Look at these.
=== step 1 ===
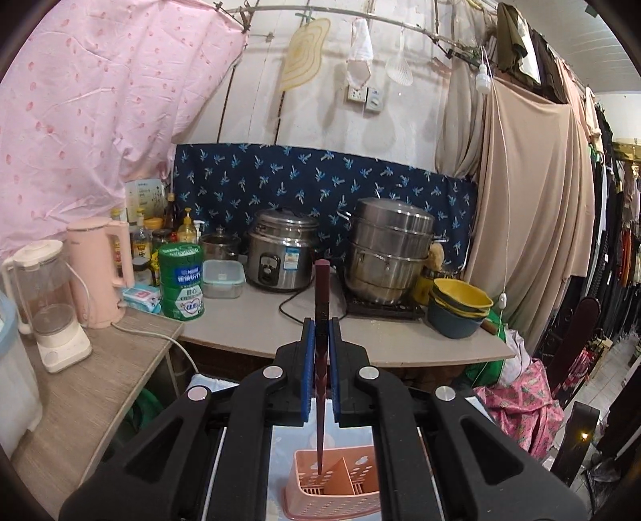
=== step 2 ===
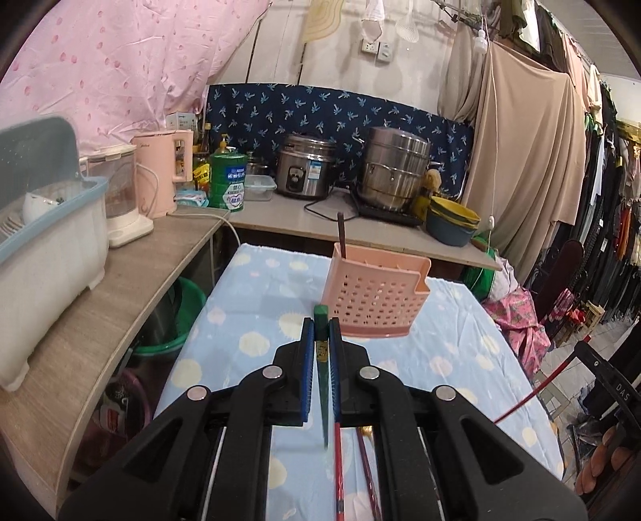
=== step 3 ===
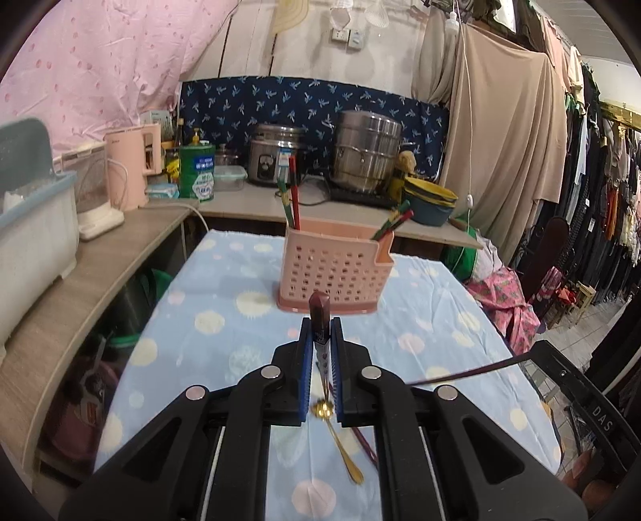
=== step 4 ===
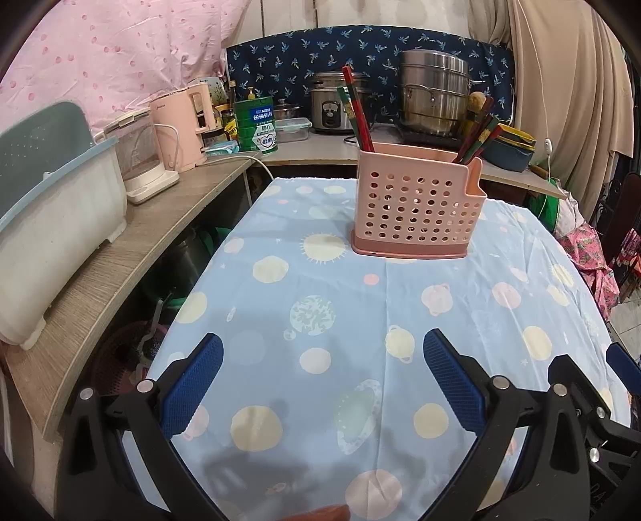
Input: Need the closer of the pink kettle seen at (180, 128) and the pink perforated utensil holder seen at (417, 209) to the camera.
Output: pink perforated utensil holder
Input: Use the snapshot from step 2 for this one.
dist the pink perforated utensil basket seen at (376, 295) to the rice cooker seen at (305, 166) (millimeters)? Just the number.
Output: 702
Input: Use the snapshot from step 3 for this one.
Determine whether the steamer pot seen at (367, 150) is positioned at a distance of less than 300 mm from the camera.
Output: No
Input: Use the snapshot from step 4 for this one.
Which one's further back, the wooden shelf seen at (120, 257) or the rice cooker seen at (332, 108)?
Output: rice cooker
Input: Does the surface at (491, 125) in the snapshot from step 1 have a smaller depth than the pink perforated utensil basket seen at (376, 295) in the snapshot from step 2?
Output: No
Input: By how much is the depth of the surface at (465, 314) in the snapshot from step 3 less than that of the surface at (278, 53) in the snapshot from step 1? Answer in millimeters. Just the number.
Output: 406
